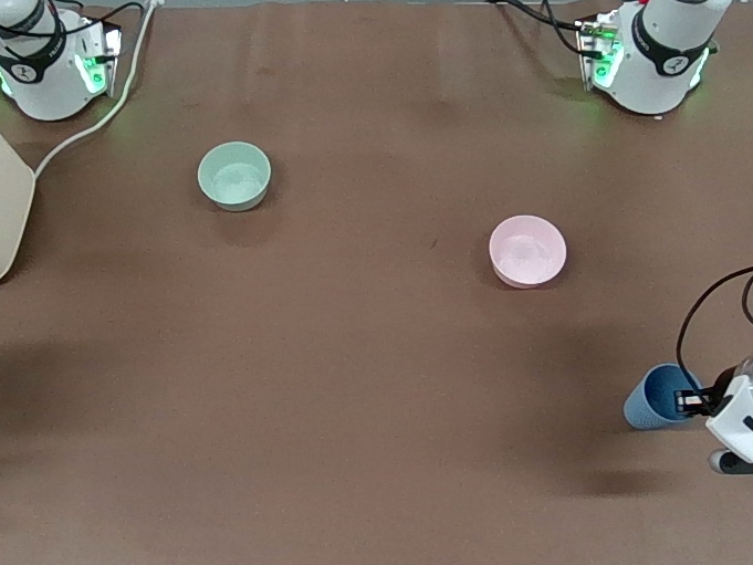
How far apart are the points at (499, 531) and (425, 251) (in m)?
0.452
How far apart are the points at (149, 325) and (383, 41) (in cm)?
67.1
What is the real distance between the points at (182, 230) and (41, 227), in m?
0.241
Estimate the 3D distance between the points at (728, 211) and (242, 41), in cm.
90.7
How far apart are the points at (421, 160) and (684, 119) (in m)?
0.470
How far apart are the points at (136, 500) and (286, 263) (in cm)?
43.3
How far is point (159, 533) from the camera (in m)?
1.047
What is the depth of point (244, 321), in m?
1.157
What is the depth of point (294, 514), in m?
1.051
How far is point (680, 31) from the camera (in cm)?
111.5
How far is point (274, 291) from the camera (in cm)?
117.7
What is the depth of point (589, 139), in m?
1.264
